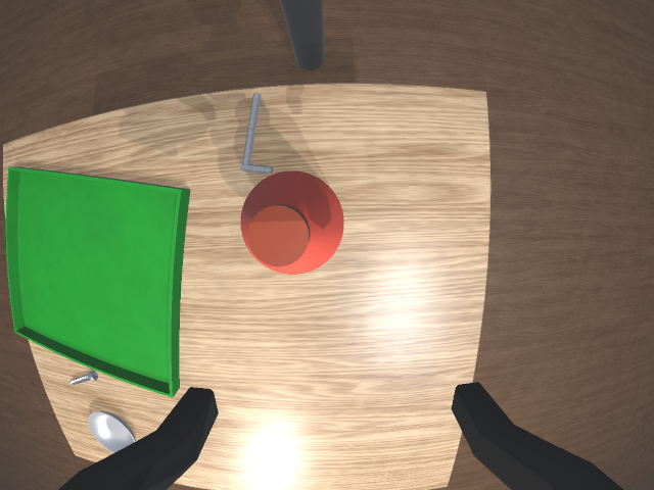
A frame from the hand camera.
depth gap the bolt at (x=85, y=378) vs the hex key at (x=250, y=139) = 5.0 cm
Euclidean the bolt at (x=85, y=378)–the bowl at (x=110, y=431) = 11.1 cm
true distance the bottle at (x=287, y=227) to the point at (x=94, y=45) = 137.1 cm
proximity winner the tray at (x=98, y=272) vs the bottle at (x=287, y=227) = the bottle
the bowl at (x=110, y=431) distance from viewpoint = 41.2 cm
